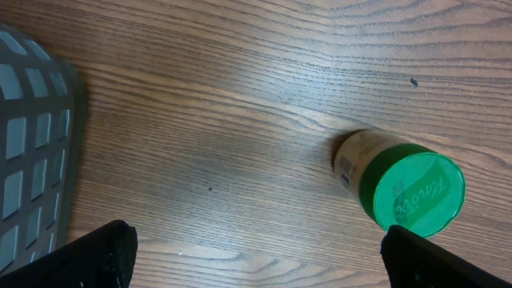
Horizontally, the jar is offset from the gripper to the right.
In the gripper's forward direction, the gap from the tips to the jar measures 7 centimeters.
